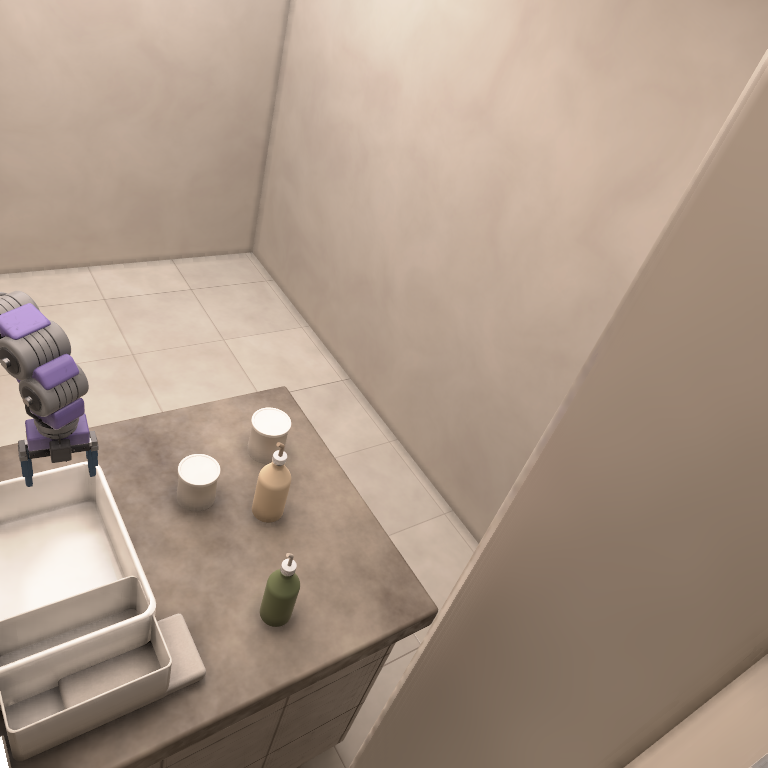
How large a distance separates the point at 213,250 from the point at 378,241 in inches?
53.17

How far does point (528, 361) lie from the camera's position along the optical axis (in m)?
2.39

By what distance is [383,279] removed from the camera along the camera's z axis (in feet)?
9.89

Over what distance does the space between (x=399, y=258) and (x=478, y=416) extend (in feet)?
2.54

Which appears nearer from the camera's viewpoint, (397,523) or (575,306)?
(575,306)

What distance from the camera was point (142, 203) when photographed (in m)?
3.48

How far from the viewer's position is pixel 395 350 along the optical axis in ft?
9.98

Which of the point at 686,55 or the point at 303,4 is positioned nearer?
the point at 686,55

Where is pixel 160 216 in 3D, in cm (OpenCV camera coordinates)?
(-120.0, -90.0, 358.3)

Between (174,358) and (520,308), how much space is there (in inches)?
67.04

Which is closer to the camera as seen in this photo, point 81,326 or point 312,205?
point 81,326

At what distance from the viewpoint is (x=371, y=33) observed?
2.75 meters

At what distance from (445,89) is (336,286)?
1.17m

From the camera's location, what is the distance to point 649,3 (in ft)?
5.85

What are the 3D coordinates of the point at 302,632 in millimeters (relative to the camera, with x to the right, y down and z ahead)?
(-171, 523, 1403)

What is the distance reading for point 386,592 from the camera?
1.53 m

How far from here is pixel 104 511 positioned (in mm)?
1430

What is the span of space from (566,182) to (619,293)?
15.59 inches

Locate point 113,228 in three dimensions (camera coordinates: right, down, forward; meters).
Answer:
(-1.412, -0.812, 3.483)

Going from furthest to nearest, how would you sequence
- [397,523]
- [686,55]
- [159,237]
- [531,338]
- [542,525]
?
[159,237]
[397,523]
[531,338]
[686,55]
[542,525]

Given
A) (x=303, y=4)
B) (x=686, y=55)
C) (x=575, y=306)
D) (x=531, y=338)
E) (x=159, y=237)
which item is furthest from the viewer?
(x=159, y=237)

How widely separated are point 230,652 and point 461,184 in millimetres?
1829

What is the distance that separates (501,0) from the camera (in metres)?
2.18
